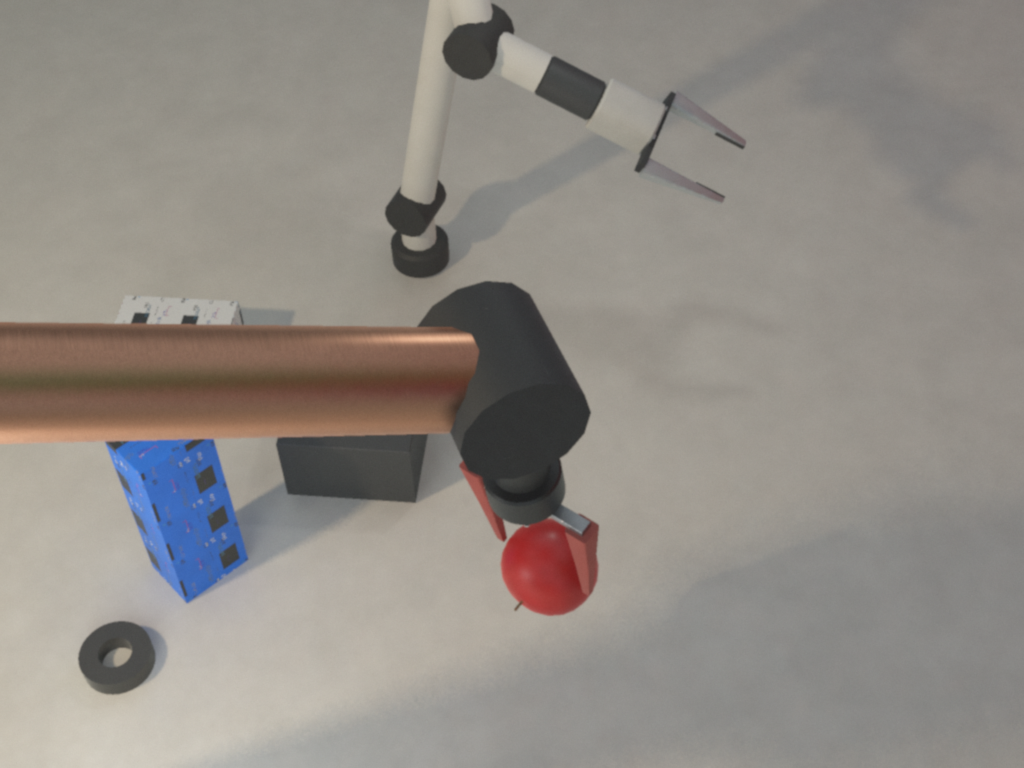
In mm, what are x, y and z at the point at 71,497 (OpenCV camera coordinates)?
(-461, 119, 1494)

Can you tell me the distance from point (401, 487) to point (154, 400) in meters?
0.631

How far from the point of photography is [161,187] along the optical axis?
5.948ft

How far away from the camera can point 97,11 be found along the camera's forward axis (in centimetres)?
207.0

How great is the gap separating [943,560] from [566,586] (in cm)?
45.0

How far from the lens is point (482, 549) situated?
1.439m

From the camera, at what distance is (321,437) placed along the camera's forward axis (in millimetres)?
1430

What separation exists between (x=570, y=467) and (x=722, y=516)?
167 mm

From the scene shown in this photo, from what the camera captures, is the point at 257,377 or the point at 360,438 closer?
the point at 257,377

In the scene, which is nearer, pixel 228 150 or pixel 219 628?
pixel 219 628

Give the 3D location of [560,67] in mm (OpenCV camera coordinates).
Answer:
(47, -307, 1383)

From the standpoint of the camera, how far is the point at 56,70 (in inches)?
77.92

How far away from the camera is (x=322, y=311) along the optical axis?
1.663 m

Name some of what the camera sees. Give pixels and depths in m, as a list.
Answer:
- box (181, 510): 1.316 m

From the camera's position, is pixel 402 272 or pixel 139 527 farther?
pixel 402 272

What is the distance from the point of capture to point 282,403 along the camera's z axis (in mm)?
880

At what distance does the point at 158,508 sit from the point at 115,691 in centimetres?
18.9

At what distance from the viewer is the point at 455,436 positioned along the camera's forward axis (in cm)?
94.3
